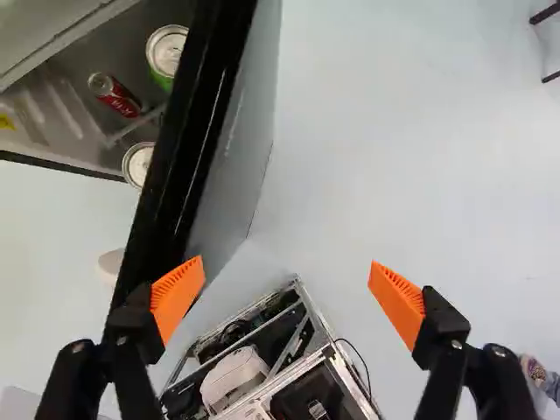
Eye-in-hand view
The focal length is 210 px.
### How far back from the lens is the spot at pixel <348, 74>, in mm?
Its depth is about 994 mm.

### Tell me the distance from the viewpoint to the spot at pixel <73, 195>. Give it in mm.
Around 870 mm.

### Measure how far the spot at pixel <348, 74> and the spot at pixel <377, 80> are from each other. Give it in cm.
15 cm or so.

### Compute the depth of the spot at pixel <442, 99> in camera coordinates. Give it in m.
The camera is 1.05 m from the spot at pixel <442, 99>.

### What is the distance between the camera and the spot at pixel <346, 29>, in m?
Roughly 0.98 m from the viewpoint.

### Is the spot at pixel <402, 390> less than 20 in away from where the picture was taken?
no

